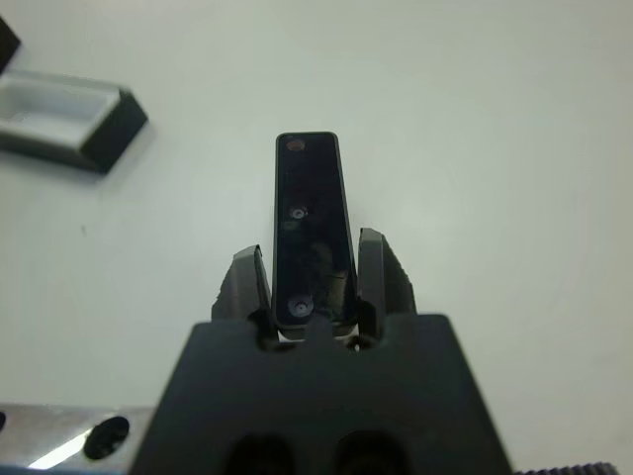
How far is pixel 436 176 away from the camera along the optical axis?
0.154 metres

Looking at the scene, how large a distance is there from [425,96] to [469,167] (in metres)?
0.056

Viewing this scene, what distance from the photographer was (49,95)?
176mm

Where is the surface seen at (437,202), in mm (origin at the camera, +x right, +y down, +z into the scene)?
(56, -26, 148)

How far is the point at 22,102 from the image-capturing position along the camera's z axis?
18.6 centimetres

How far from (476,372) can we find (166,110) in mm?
223

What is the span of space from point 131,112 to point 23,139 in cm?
6.1

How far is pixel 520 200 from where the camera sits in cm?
14.5

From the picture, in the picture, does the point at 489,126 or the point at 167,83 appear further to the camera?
the point at 167,83

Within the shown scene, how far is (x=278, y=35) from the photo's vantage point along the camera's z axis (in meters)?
0.210

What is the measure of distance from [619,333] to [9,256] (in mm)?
291

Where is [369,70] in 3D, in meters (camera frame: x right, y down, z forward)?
(0.027, -0.118, 0.189)

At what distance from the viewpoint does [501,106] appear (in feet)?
0.560

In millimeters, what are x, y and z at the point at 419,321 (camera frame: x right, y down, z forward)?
(20, 15, 63)

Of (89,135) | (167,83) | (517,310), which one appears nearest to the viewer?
(517,310)

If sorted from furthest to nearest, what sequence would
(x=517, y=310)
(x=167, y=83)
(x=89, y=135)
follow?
(x=167, y=83) > (x=89, y=135) > (x=517, y=310)

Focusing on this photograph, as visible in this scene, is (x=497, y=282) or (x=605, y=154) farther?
(x=605, y=154)

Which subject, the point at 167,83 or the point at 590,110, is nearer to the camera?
the point at 590,110

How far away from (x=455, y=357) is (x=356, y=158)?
128mm

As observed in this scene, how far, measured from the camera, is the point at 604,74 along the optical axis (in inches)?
6.97

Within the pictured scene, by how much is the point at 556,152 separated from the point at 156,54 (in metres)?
0.269

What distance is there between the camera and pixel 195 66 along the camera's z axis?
202 mm

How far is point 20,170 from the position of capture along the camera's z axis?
0.174 meters
